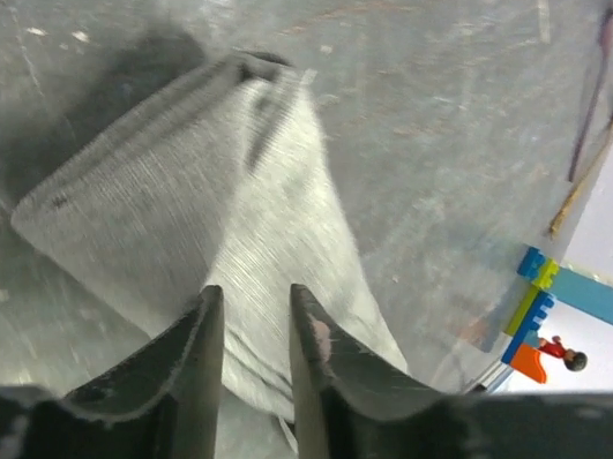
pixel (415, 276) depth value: 13.4 inches
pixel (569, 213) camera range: 24.2 inches
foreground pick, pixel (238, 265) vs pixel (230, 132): pixel (230, 132)
